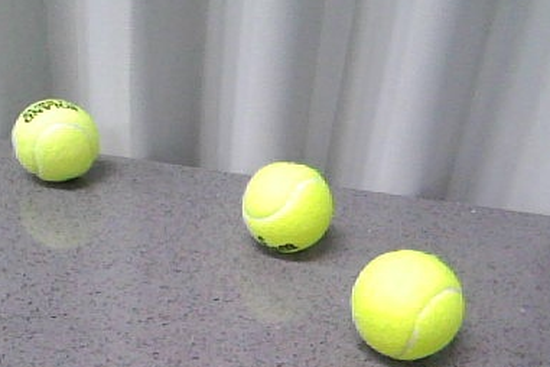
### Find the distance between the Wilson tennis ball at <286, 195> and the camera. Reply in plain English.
Seen from the camera, the Wilson tennis ball at <286, 195> lies at a depth of 0.504 m.

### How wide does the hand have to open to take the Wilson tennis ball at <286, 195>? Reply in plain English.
To grasp the Wilson tennis ball at <286, 195>, the gripper must open about 0.066 m.

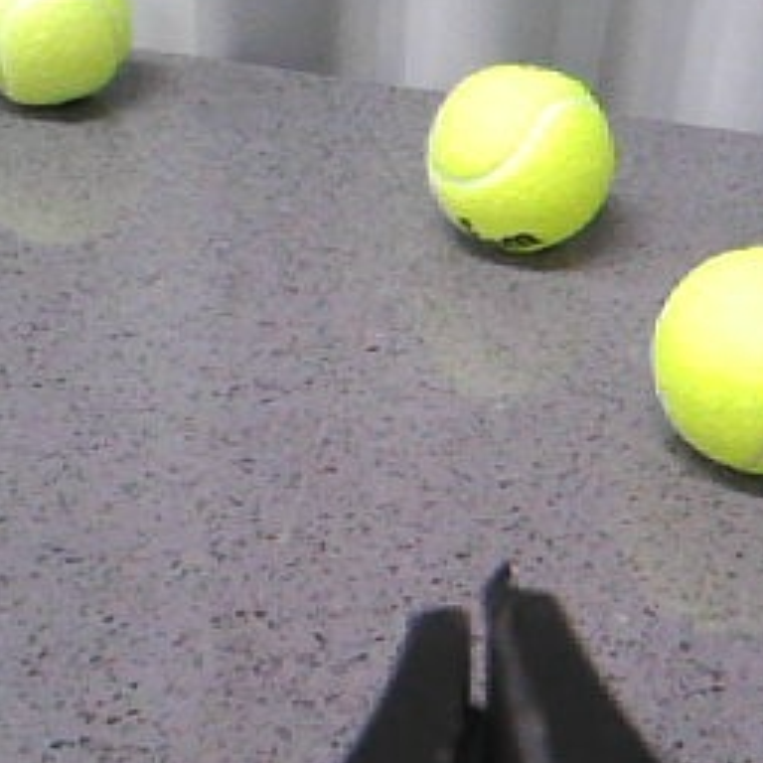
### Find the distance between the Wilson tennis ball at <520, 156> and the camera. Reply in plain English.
Seen from the camera, the Wilson tennis ball at <520, 156> lies at a depth of 0.503 m.

